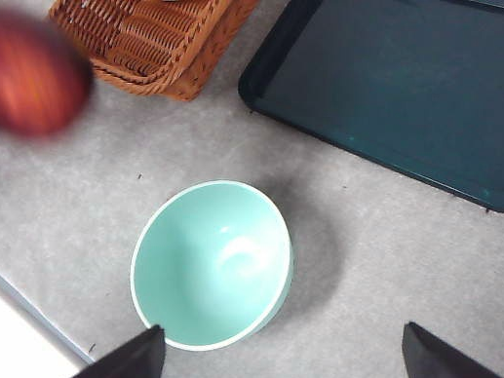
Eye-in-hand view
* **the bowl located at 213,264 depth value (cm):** 34
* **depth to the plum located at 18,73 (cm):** 17
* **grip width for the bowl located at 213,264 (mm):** 108
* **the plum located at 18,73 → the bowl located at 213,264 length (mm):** 199
